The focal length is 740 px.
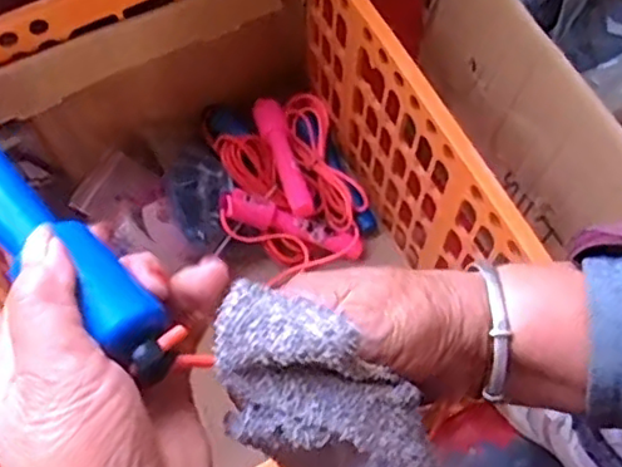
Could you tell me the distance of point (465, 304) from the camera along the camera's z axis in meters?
0.31

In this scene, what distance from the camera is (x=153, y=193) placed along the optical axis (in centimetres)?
83.6

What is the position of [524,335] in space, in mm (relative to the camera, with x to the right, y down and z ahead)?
(89, 42, 307)

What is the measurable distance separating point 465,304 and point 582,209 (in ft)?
1.25

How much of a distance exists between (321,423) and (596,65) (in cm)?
68.9

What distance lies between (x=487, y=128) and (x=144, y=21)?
14.05 inches

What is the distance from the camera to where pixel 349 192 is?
2.781 ft

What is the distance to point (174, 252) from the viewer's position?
2.657 feet

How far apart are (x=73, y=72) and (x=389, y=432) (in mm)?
575

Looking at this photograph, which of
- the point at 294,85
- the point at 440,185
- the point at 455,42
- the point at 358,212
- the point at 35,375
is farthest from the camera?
the point at 294,85

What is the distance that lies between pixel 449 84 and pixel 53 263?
60.9 cm

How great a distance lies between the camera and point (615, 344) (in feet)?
0.98

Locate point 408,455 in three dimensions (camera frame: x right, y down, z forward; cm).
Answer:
(3.7, 8.5, 28.4)

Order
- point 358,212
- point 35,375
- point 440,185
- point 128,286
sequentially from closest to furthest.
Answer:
point 35,375, point 128,286, point 440,185, point 358,212

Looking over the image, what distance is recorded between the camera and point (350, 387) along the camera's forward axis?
27.9cm

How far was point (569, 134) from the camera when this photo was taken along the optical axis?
62.8 cm

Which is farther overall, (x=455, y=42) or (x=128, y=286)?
(x=455, y=42)

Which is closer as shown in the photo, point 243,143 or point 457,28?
point 457,28

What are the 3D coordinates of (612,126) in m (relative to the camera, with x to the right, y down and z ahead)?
(0.237, -0.084, 0.581)

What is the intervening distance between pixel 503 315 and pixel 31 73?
1.845ft

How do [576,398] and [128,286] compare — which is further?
[576,398]

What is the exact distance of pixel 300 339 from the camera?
26.2 cm

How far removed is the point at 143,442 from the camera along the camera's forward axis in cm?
24.5
